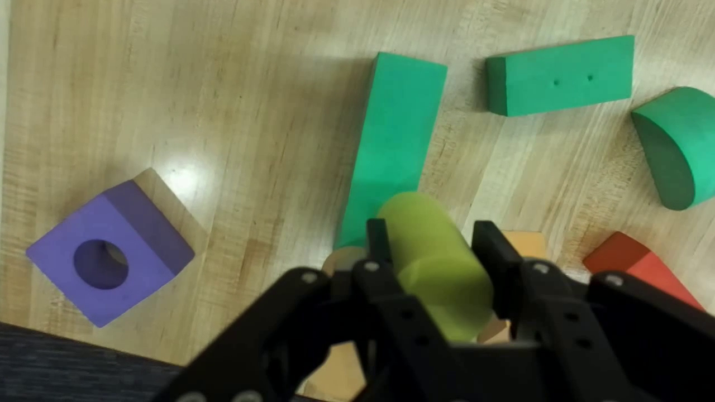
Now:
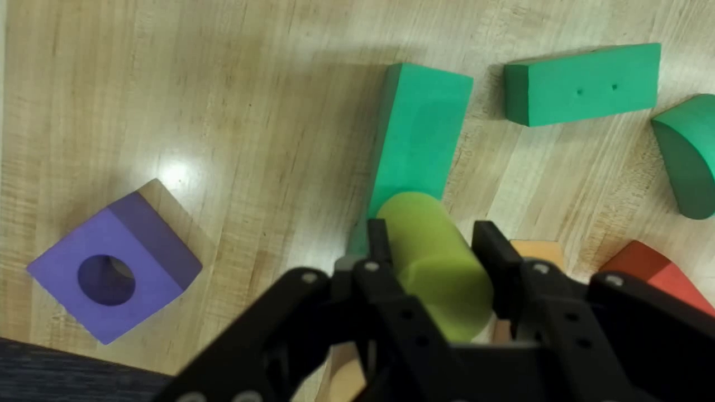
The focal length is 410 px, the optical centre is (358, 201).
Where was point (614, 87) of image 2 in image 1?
[590, 78]
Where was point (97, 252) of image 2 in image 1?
[92, 237]
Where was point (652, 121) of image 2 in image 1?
[632, 114]
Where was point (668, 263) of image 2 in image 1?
[649, 254]
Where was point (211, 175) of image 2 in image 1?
[203, 164]
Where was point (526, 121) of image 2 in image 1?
[505, 112]
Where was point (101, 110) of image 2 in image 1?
[99, 101]
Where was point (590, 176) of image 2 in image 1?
[572, 168]
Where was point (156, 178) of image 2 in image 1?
[151, 168]
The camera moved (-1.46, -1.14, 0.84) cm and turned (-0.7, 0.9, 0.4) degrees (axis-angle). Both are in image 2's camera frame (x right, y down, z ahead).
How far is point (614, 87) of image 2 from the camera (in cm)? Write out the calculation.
In image 1: (590, 78)
Lens distortion: small
Corrected for the turn = (590, 78) rotated by (0.7, -0.9, -0.4) degrees = (582, 72)
Parallax in x = 582 - 614 = -32 px
Pixels from centre = 582 - 358 = 224 px
Depth = (focal length * move right - pixels from centre * move ahead) / parallax = (410 * (-1.46) - 224 * 0.84) / (-32) = (-598.6 - 188.16) / (-32) = -786.76 / (-32) = 24.6 cm
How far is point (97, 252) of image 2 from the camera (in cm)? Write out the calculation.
In image 1: (92, 237)
Lens distortion: small
Corrected for the turn = (92, 237) rotated by (0.7, -0.9, -0.4) degrees = (83, 234)
Parallax in y = 234 - 252 = -18 px
Pixels from centre = 234 - 201 = 33 px
Depth = (focal length * move down - pixels from centre * move ahead) / parallax = (410 * (-1.14) - 33 * 0.84) / (-18) = (-467.4 - 27.72) / (-18) = -495.12 / (-18) = 27.5 cm
